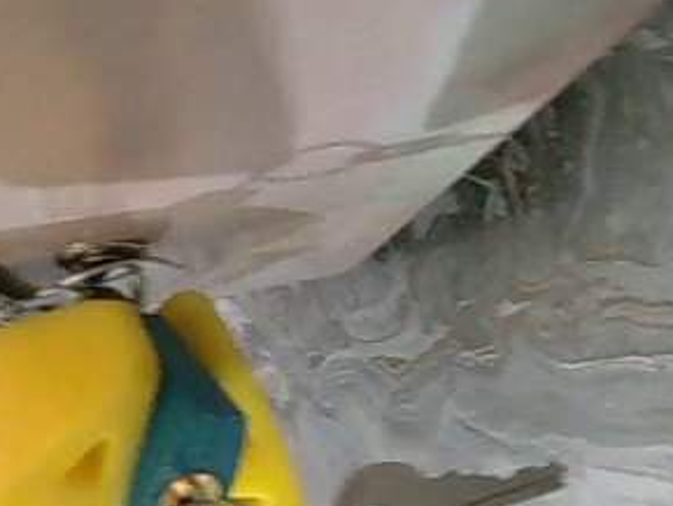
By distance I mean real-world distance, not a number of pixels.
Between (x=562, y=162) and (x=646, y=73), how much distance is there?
2.6cm

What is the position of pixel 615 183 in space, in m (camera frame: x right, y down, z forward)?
(0.049, -0.012, 0.159)

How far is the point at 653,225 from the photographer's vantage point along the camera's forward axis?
0.153m

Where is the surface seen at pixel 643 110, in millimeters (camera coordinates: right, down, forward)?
(51, -23, 151)

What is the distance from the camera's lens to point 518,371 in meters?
0.194

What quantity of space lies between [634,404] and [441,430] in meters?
0.072

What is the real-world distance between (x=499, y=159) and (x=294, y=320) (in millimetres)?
131

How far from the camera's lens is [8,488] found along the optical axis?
99mm

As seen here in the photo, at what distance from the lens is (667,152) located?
0.486ft

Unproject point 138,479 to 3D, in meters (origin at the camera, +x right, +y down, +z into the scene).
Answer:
(-0.023, 0.026, 0.105)

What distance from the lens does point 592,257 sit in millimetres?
168

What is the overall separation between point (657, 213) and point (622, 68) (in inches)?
0.99

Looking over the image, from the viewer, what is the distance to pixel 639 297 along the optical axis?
0.158m

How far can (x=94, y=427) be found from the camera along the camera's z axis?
102 millimetres

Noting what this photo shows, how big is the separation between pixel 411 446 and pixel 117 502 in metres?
0.146

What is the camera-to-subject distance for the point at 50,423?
102mm

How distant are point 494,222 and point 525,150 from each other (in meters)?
0.019

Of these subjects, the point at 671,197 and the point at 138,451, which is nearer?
the point at 138,451

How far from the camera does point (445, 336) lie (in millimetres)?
218
